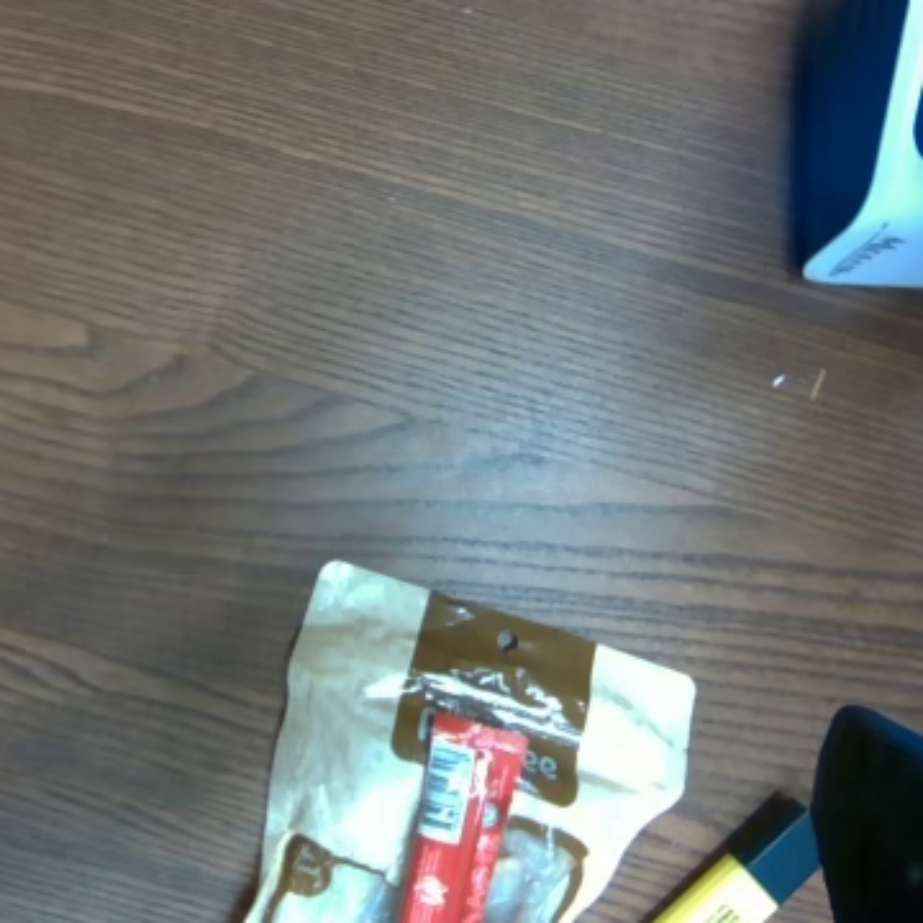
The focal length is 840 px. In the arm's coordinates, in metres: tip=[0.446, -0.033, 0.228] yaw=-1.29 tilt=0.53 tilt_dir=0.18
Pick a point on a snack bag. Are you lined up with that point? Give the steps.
Snack bag: at (408, 655)
Where the gripper would land: (322, 591)
Gap right in the image ~ 0.032 m
Gap up in the image ~ -0.023 m
Image right, in the arm's axes = (cos(yaw), sin(yaw)) = (cos(-1.29), sin(-1.29)) = (0.277, -0.961)
Image up, in the arm's axes = (-sin(yaw), cos(yaw)) = (0.961, 0.277)
Move = gap right * image right + gap up * image up = 0.032 * (0.277, -0.961) + (-0.023) * (0.961, 0.277) = (-0.013, -0.037) m
Goal = tip + move = (0.446, -0.033) + (-0.013, -0.037) = (0.433, -0.070) m
Length of the move = sqrt((-0.013)**2 + (-0.037)**2) = 0.039 m
Lined up (within 0.02 m)? 0.039 >= 0.02, so no
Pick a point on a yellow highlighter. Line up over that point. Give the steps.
Yellow highlighter: at (755, 875)
Where the gripper would land: (322, 591)
Gap right in the image ~ 0.164 m
Gap up in the image ~ -0.106 m
Image right, in the arm's axes = (cos(yaw), sin(yaw)) = (cos(-1.29), sin(-1.29)) = (0.277, -0.961)
Image up, in the arm's axes = (-sin(yaw), cos(yaw)) = (0.961, 0.277)
Move = gap right * image right + gap up * image up = 0.164 * (0.277, -0.961) + (-0.106) * (0.961, 0.277) = (-0.056, -0.187) m
Goal = tip + move = (0.446, -0.033) + (-0.056, -0.187) = (0.390, -0.220) m
Length of the move = sqrt((-0.056)**2 + (-0.187)**2) = 0.195 m
Lined up before the move (within 0.02 m)? 0.195 >= 0.02, so no
